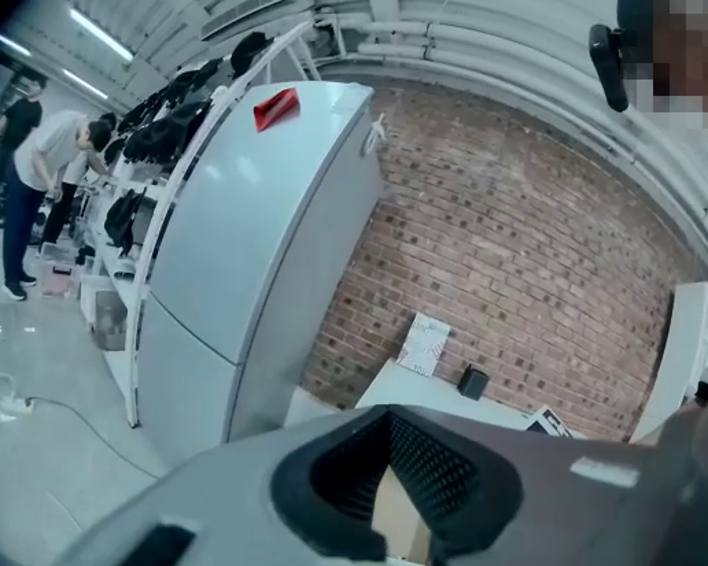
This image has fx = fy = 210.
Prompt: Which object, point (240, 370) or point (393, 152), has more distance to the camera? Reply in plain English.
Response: My answer is point (393, 152).

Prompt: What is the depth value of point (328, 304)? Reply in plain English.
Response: I'd estimate 982 mm.

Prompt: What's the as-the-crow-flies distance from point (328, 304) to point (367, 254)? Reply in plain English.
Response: My estimate is 323 mm.

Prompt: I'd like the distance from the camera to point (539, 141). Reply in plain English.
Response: Maybe 868 mm.

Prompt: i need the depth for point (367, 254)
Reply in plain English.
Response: That's 1058 mm.

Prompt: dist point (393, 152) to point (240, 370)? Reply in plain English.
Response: Close to 1277 mm.

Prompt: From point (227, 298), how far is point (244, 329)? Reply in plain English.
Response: Somewhere around 97 mm.

